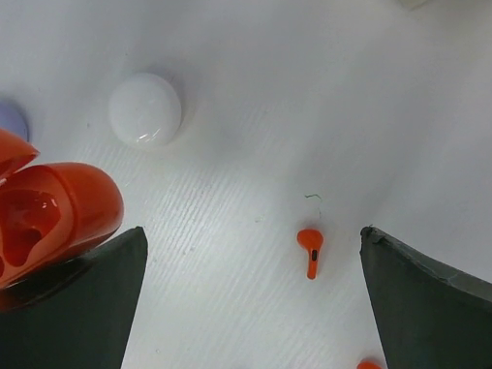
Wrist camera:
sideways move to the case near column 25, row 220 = 2.1 inches to the left.
